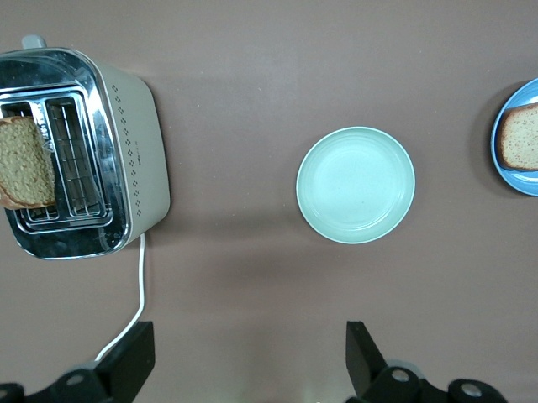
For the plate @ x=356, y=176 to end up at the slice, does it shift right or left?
left
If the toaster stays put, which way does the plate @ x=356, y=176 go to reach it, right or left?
left
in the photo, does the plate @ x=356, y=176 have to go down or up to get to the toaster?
up
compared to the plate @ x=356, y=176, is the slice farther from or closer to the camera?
closer
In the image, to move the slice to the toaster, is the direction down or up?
up
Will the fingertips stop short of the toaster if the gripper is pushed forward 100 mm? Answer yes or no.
Yes
